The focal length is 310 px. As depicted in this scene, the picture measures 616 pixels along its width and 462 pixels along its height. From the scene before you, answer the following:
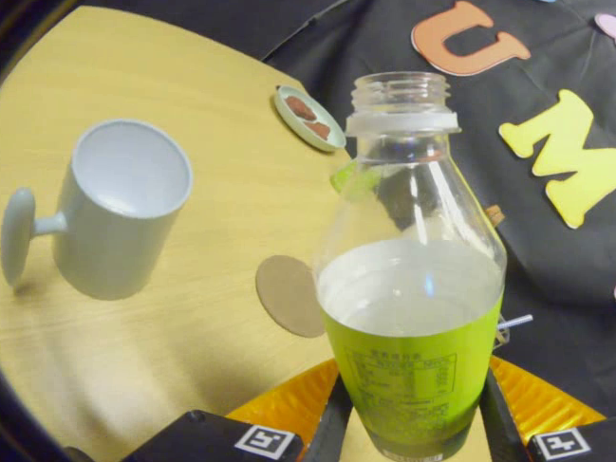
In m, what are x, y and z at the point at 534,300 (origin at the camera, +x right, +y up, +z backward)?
(0.520, -0.194, -0.557)

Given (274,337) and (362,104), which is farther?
(274,337)

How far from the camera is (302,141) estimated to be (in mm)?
652

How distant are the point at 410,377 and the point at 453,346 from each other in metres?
0.02

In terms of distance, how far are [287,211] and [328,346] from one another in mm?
221

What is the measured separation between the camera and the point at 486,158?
2.004ft

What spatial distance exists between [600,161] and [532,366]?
64.1cm

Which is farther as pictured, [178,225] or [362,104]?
[178,225]

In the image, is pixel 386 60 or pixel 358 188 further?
pixel 386 60

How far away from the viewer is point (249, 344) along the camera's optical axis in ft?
0.81

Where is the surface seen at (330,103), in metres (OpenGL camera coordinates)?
(0.037, 0.409, -0.800)

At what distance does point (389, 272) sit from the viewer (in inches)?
3.08

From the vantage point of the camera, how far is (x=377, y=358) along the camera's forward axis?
0.269 ft

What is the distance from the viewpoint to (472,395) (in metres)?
0.09

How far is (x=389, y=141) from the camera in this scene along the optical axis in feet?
0.27

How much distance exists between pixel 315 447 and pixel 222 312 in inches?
7.72

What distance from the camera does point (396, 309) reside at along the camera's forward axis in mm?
76

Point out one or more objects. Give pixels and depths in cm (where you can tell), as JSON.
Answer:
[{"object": "white cup", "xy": [121, 209]}, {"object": "small dish", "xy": [309, 119]}, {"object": "bottle", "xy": [411, 269], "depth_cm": 7.6}, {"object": "pale wooden desk", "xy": [182, 345], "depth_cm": 20.3}, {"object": "round brown coaster", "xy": [288, 294], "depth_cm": 32.4}]
